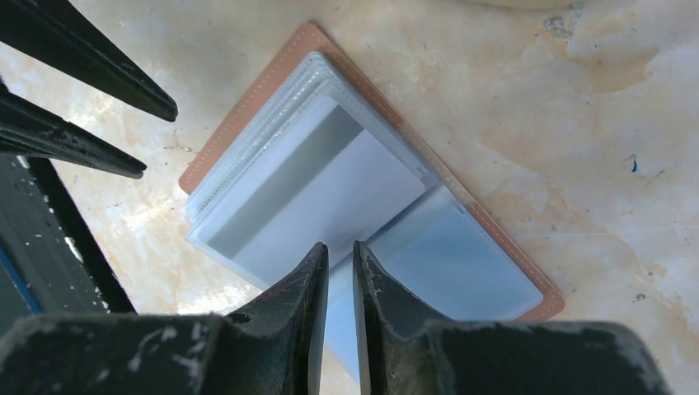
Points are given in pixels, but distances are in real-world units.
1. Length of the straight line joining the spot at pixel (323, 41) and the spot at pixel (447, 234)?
about 0.095 m
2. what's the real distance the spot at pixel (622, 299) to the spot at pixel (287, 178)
about 0.143 m
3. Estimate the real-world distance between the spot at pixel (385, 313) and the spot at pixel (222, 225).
about 0.097 m
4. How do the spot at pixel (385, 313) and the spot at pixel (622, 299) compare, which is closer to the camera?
the spot at pixel (385, 313)
